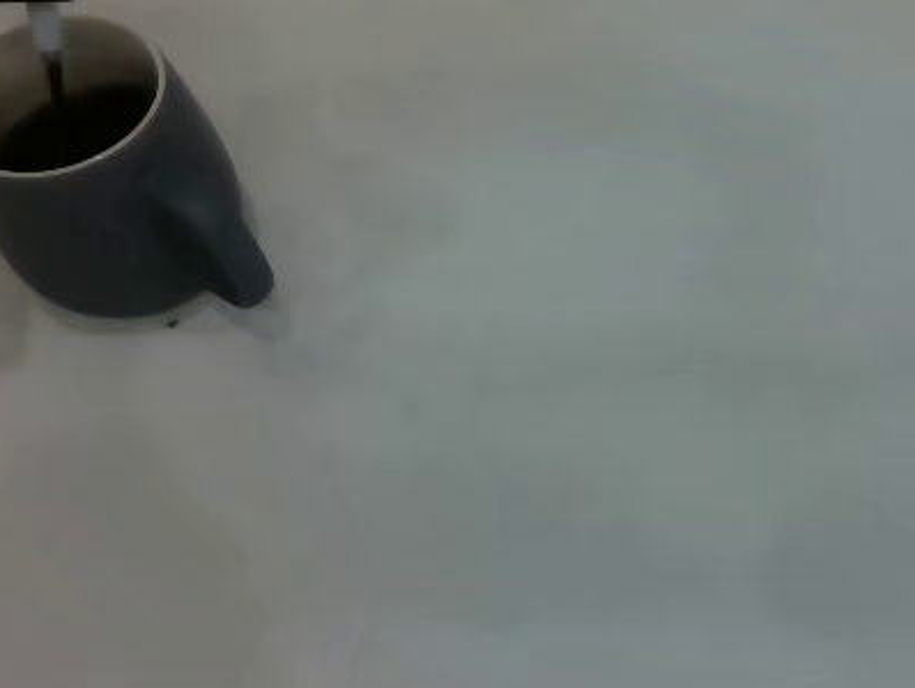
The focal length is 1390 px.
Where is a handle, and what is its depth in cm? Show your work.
Location: (208, 231)
Opposite edges: (187, 256), (238, 210)
Span in the image = √((238 - 187)² + (256 - 210)²) = 69 px
True span ≈ 2.8 cm
Depth = focal length × true span / span in the image = 1390 × 2.8 / 69 = 56.4 cm
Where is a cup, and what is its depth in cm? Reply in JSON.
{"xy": [127, 231], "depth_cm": 53.8}
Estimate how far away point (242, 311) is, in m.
0.579
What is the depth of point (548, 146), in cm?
62.2
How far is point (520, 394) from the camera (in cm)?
55.8
